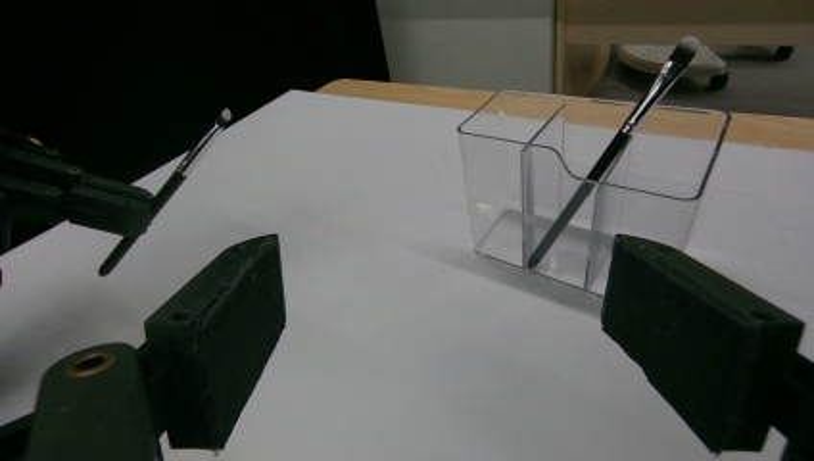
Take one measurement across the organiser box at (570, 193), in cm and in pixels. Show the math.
Actual span ≈ 12.5 cm
Edges: (465, 183), (697, 206)
Span in pixels = √((697 − 465)² + (206 − 183)²) = 233 px
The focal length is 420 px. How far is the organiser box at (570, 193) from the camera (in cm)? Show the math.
Distance = focal length × actual span ÷ span in pixels = 420 × 12.5 ÷ 233 = 22.5 cm
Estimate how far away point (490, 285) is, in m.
0.285
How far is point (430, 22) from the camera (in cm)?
159.8
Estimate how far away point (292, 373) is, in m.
0.262
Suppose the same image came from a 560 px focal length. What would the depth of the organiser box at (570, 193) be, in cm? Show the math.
Distance = focal length × actual span ÷ span in pixels = 560 × 12.5 ÷ 233 = 30.0 cm
